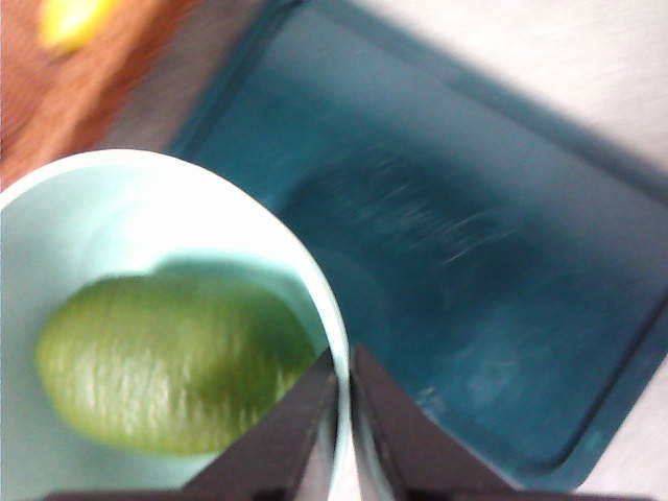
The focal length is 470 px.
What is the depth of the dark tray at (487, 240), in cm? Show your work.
True size ≈ 14.8 cm
Edge pixels: (358, 341), (520, 98)
Size in pixels = √((520 − 358)² + (341 − 98)²) = 292 px
Depth = focal length × true size / size in pixels = 470 × 14.8 / 292 = 23.8 cm
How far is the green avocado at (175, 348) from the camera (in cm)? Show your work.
True size ≈ 4.8 cm
Edge pixels: (168, 453), (180, 275)
Size in pixels = √((180 − 168)² + (453 − 275)²) = 178 px
Depth = focal length × true size / size in pixels = 470 × 4.8 / 178 = 12.7 cm
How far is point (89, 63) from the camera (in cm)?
21.3
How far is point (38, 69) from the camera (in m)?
0.273
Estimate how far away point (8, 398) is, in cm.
14.2
